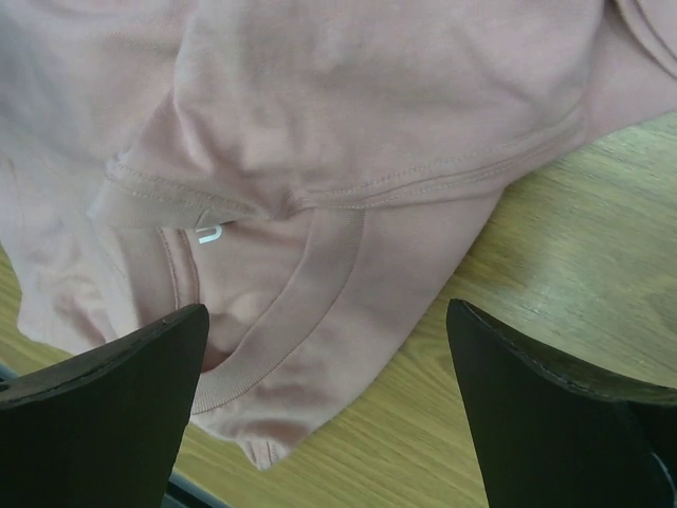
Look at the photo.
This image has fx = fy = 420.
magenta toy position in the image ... Not in this picture
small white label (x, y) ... (211, 237)
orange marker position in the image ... Not in view
